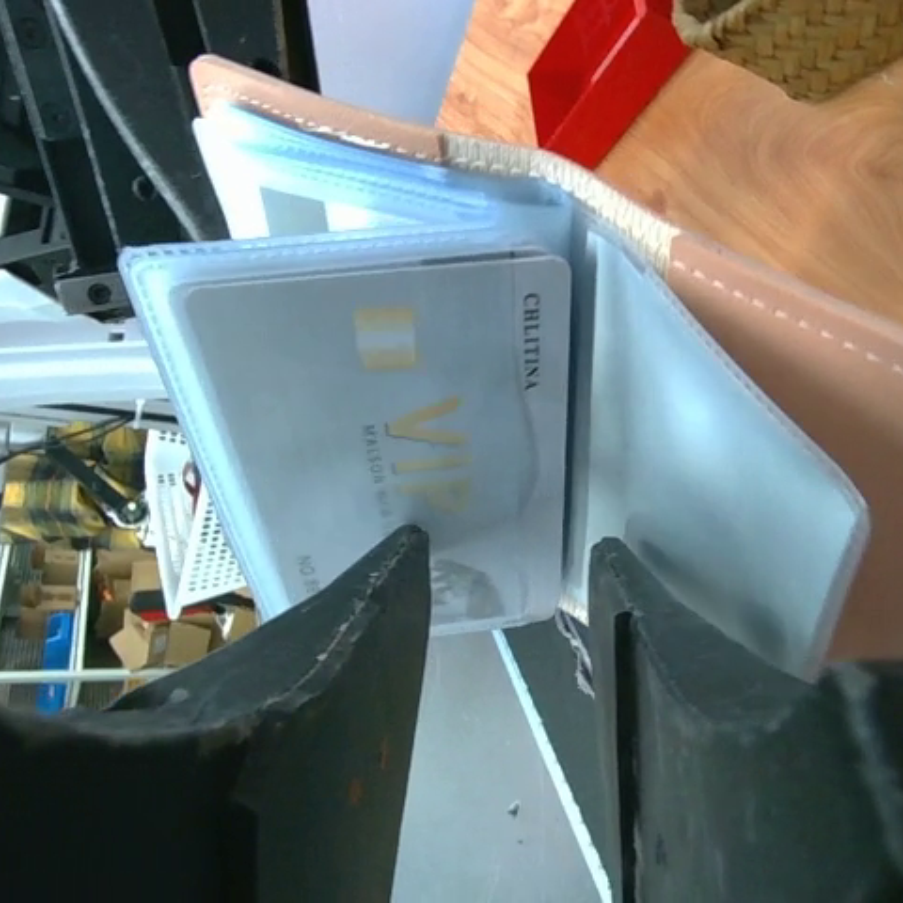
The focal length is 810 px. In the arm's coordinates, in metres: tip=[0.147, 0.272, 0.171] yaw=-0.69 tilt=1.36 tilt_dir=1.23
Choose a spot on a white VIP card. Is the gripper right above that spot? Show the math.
White VIP card: at (416, 362)
Where the gripper would land: (507, 544)
Offset right in the image ≈ 0.023 m (measured parallel to the ground, though from here the point appears left of the landing spot)
Offset up in the image ≈ 0.022 m
Image right, in the arm's axes = (cos(yaw), sin(yaw)) = (cos(-0.69), sin(-0.69)) = (0.771, -0.637)
Image up, in the arm's axes = (-sin(yaw), cos(yaw)) = (0.637, 0.771)
Move = offset right × image right + offset up × image up = 0.023 × (0.771, -0.637) + 0.022 × (0.637, 0.771) = (0.032, 0.002) m
Goal = tip + move = (0.147, 0.272) + (0.032, 0.002) = (0.179, 0.274) m
Distance to move = √(0.032² + 0.002²) = 0.032 m
Lined up (within 0.02 m)? 0.032 ≥ 0.02, so no
